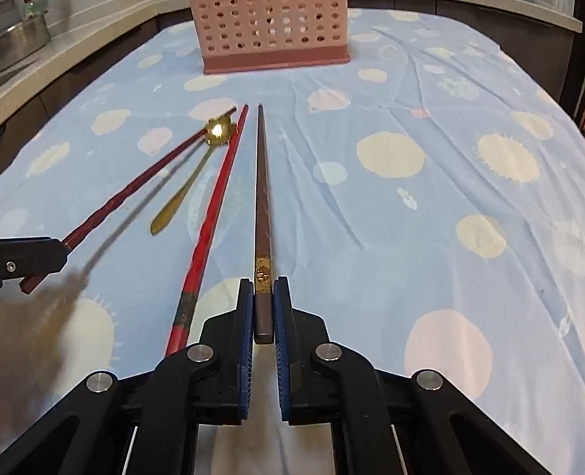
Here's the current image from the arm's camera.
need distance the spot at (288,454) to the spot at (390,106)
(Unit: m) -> roughly 0.281 m
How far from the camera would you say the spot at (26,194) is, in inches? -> roughly 9.4 in
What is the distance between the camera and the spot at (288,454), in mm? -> roughly 113 mm
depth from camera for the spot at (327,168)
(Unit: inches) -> roughly 8.9 in
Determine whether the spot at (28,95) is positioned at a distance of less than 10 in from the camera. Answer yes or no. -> no
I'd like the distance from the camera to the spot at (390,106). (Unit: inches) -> roughly 10.9 in
